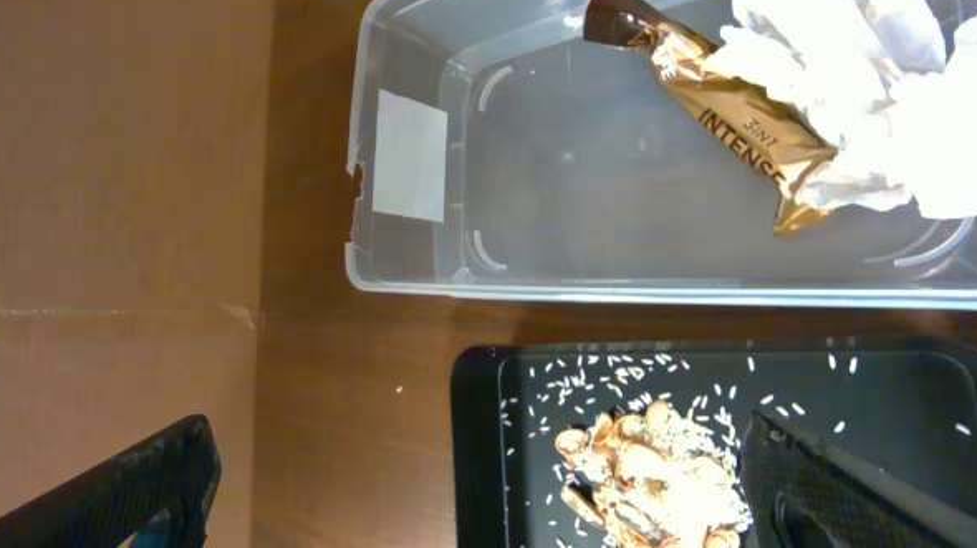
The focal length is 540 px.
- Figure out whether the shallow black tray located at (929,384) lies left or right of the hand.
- right
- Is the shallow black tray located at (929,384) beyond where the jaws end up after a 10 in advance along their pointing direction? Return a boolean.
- false
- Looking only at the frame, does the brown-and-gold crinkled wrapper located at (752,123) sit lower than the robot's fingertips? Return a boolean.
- false
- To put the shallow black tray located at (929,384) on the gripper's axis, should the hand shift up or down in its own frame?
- down
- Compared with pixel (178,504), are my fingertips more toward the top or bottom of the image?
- top
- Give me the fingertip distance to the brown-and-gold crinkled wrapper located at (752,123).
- 0.229 m
